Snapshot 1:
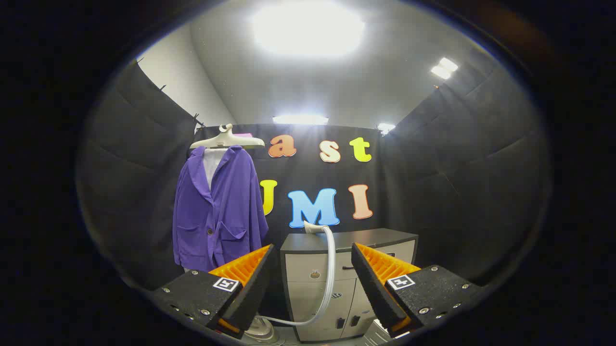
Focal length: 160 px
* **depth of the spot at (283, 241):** 39.3 inches
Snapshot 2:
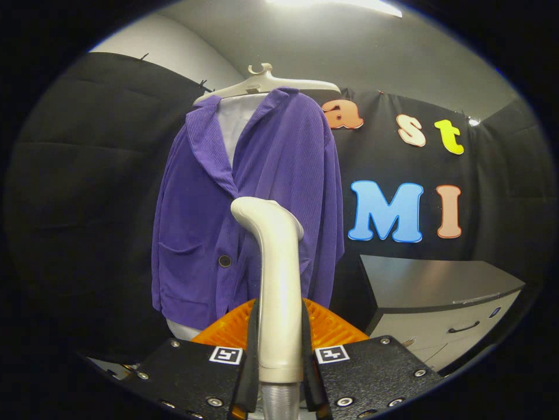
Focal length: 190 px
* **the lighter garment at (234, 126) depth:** 13.6 inches
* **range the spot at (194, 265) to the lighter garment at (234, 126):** 12.6 inches
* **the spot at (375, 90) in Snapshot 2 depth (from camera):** 33.0 inches
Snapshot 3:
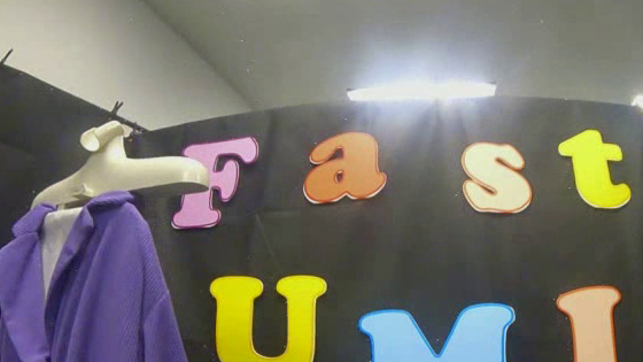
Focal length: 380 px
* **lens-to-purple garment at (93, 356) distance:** 12.1 inches
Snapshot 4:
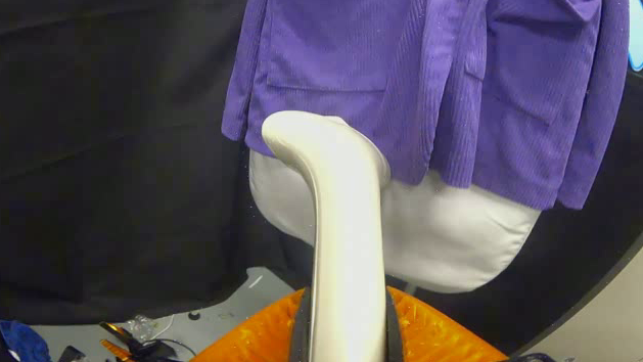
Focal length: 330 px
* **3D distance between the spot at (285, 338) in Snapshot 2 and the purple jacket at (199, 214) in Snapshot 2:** 11.4 inches
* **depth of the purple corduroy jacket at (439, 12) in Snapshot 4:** 8.2 inches
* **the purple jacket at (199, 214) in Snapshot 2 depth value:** 12.6 inches
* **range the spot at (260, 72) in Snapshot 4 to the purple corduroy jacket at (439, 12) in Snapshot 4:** 7.3 inches
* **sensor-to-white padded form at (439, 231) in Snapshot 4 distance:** 10.7 inches
